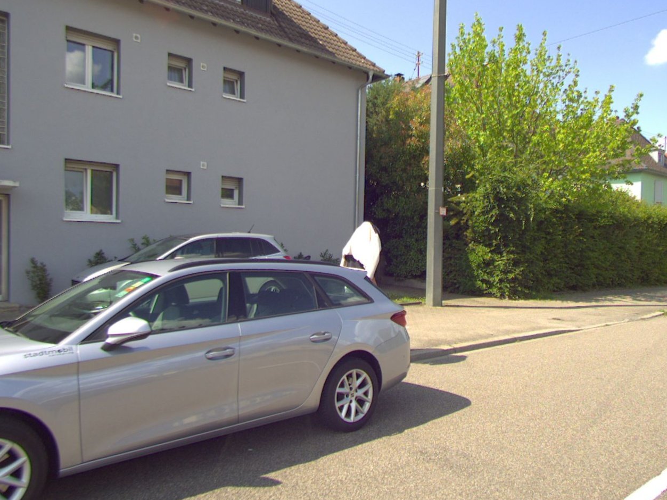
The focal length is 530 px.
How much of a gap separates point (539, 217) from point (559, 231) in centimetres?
139

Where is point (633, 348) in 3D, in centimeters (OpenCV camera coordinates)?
(487, 154, 853)

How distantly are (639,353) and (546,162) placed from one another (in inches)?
419

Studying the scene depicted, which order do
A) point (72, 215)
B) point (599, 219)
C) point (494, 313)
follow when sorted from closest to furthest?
point (72, 215) → point (494, 313) → point (599, 219)

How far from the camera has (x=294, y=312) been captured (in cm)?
429

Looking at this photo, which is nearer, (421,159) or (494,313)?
(494,313)

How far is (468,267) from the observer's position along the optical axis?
17.0 m

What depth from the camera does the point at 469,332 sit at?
954 cm

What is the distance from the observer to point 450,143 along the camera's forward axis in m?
16.6

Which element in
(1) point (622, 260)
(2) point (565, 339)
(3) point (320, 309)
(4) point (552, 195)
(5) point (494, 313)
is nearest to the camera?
(3) point (320, 309)

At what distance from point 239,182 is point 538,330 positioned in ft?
27.9

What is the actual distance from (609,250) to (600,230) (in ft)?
2.82

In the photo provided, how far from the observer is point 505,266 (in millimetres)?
16235

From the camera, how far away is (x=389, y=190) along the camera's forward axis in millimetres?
19167

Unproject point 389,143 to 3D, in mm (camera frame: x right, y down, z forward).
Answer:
(1836, -3330, 17243)

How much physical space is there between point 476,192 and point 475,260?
2074 millimetres

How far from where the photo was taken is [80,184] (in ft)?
39.4

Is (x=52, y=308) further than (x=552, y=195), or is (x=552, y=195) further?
(x=552, y=195)

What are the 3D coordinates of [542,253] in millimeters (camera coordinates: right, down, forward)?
(6810, 119, 17144)

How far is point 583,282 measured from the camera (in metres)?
18.8

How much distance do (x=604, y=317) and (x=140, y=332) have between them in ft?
37.7

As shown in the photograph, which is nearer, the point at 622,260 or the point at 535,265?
the point at 535,265

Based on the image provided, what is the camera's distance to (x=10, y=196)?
1083 centimetres
